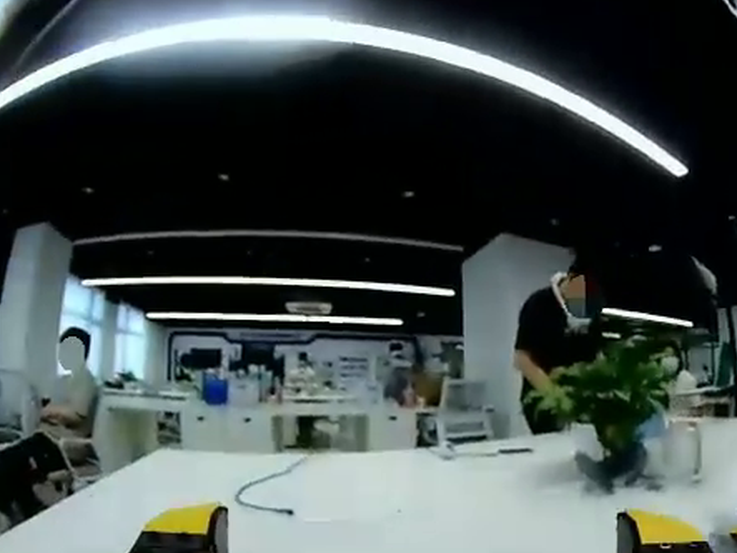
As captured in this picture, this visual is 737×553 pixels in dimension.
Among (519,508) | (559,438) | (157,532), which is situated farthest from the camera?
(559,438)

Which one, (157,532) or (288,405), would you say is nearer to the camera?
(157,532)

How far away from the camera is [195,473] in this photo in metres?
0.713

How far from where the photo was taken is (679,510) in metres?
0.301

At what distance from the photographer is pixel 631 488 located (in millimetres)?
455

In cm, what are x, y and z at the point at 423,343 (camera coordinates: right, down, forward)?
(72.2, 88.9, 455.8)

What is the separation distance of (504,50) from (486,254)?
2.322 meters

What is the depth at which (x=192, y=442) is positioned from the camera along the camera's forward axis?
214.2cm

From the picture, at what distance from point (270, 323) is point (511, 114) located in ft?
13.046

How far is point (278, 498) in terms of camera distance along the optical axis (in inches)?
23.44

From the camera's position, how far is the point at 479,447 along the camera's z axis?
1.060m

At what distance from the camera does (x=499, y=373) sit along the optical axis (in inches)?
115.12

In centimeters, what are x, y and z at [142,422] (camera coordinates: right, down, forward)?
(-207.0, 113.2, 246.1)

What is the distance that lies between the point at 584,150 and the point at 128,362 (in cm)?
551.4

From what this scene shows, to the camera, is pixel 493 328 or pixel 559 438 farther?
pixel 493 328

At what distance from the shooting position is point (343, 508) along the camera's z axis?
1.801ft

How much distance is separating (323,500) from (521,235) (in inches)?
128.02

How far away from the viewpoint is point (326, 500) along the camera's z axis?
0.594 metres

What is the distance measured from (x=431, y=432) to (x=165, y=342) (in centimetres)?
416.9

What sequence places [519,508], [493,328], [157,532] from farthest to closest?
[493,328] > [519,508] > [157,532]

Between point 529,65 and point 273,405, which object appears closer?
point 529,65

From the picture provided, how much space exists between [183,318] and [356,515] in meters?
5.033

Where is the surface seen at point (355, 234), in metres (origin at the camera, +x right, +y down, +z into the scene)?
(-0.137, -0.421, 3.488)
